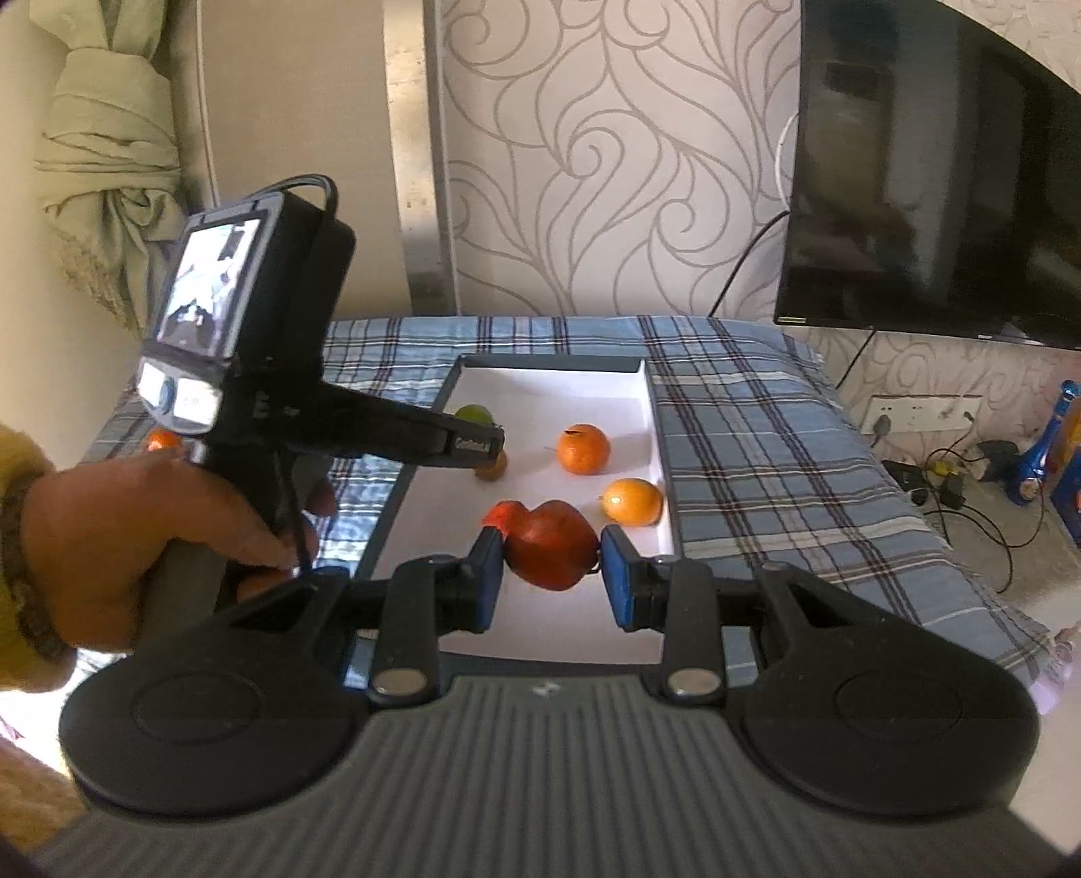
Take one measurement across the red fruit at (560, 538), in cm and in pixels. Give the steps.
Actual size ≈ 2.4 cm
Endpoints: (519, 575), (585, 518)
Size in pixels = √((585 − 519)² + (575 − 518)²) = 87 px
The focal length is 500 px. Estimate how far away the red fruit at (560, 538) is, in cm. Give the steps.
Depth = focal length × actual size ÷ size in pixels = 500 × 2.4 ÷ 87 = 13.8 cm
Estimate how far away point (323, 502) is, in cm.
19.2
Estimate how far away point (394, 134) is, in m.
0.520
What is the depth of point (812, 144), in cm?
49.1
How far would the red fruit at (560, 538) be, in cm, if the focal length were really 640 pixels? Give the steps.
Depth = focal length × actual size ÷ size in pixels = 640 × 2.4 ÷ 87 = 17.7 cm
